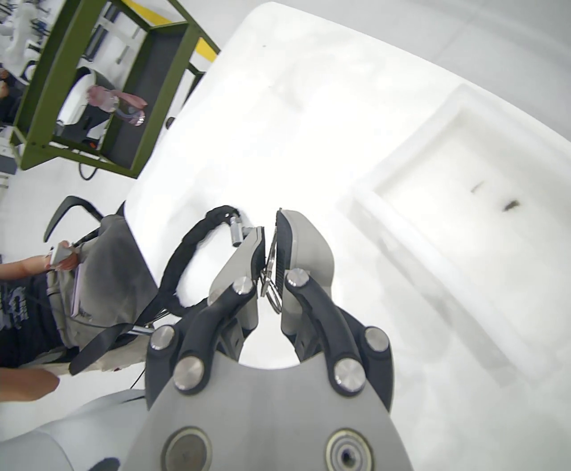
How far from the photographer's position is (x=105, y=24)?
4.305 feet

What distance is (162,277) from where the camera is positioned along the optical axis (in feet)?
1.36

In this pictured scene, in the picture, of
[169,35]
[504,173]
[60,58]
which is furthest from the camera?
[169,35]

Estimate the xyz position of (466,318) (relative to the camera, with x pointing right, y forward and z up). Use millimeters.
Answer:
(214, 223, -102)

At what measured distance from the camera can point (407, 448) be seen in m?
0.23

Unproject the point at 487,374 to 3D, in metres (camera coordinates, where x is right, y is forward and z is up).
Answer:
(0.233, 0.206, -0.160)

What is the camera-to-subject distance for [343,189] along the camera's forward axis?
303 mm

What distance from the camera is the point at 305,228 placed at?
0.321 ft

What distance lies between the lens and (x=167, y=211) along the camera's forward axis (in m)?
0.47

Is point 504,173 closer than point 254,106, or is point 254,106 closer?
point 504,173

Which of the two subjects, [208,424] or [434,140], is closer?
[208,424]

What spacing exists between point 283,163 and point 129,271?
52.2 centimetres

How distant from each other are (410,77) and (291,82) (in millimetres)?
186

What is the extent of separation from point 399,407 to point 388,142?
339 millimetres

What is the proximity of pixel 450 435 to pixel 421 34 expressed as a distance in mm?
1268

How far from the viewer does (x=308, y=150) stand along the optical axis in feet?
1.10

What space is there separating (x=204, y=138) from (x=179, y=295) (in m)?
0.33

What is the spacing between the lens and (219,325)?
0.245ft

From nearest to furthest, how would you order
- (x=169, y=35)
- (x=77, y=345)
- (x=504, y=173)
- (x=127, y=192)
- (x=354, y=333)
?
(x=354, y=333)
(x=504, y=173)
(x=77, y=345)
(x=169, y=35)
(x=127, y=192)

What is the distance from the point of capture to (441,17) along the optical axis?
76.9 cm

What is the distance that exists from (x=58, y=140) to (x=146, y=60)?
0.54 metres

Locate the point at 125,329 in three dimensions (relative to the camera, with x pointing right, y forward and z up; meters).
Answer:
(-0.426, 0.585, -0.286)

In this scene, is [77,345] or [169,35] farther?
[169,35]
